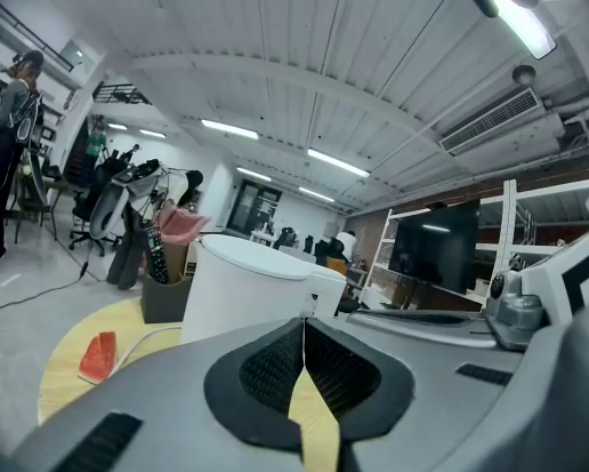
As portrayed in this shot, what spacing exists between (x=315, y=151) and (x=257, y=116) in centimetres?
138.1

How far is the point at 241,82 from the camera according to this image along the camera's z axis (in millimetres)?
2093

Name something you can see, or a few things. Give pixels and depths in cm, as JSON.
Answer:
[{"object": "kettle", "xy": [243, 284], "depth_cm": 14.4}]

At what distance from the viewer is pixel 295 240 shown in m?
5.305

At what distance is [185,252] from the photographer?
37.1 cm

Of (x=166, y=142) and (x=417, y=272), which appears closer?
(x=417, y=272)

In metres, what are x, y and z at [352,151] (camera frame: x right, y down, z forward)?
(1.117, -1.657, 3.059)

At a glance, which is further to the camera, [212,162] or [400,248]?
[212,162]

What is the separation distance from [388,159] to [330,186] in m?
2.437

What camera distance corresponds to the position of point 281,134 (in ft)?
11.069

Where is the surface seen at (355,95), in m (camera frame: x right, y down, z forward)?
(0.704, -1.659, 1.620)

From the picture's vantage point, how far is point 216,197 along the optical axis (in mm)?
4856

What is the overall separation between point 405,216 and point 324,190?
329.0 cm

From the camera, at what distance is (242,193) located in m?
5.230

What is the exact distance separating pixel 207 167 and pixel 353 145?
3932mm

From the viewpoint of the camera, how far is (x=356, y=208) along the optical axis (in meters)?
5.171

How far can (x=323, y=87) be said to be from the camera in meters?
1.612

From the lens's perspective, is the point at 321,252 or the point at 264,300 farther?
the point at 321,252
